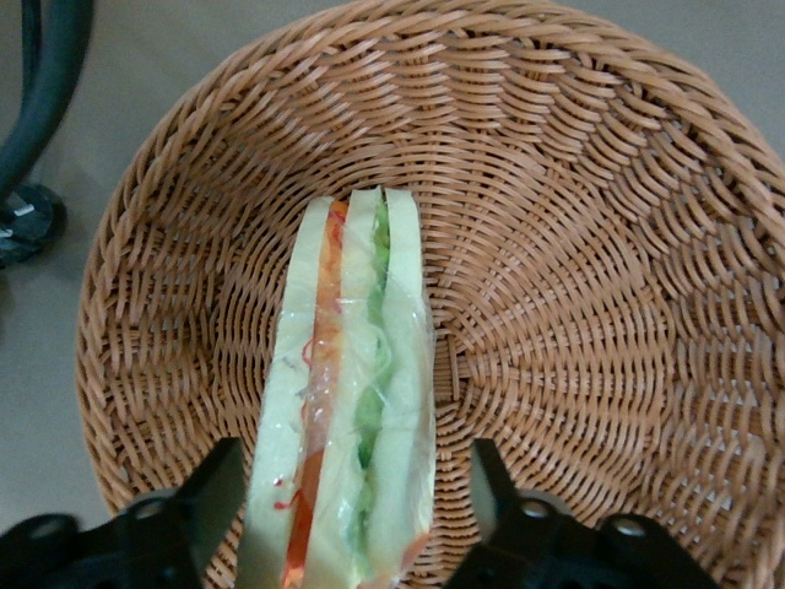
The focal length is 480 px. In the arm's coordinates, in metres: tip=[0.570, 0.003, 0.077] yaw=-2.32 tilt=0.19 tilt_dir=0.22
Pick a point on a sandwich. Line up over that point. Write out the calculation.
Sandwich: at (346, 405)
Spot straight below the gripper: (360, 453)
Error right in the picture ~ 0.002 m
Error up in the picture ~ 0.024 m
Picture right, in the arm's axes = (cos(yaw), sin(yaw)) = (cos(-2.32), sin(-2.32)) = (-0.681, -0.732)
Picture up, in the arm's axes = (-sin(yaw), cos(yaw)) = (0.732, -0.681)
Move = error right * picture right + error up * picture up = 0.002 * (-0.681, -0.732) + 0.024 * (0.732, -0.681) = (0.016, -0.018) m
Goal = tip + move = (0.570, 0.003) + (0.016, -0.018) = (0.586, -0.015) m
Length of the move = sqrt(0.016**2 + (-0.018)**2) = 0.024 m
Already lined up (within 0.02 m)? 0.024 >= 0.02, so no
